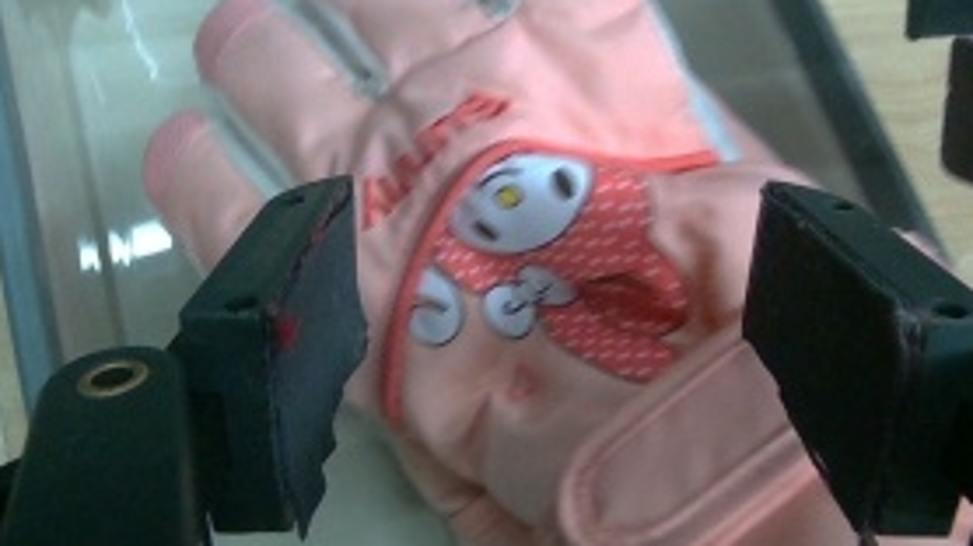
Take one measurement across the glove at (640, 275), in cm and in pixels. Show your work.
Actual size ≈ 8.8 cm
Opposite edges: (403, 467), (779, 164)
Size in the image = sqrt((779 - 403)^2 + (467 - 164)^2) = 483 px
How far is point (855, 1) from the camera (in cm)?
35.5
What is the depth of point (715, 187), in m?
0.115
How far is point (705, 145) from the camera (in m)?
0.137
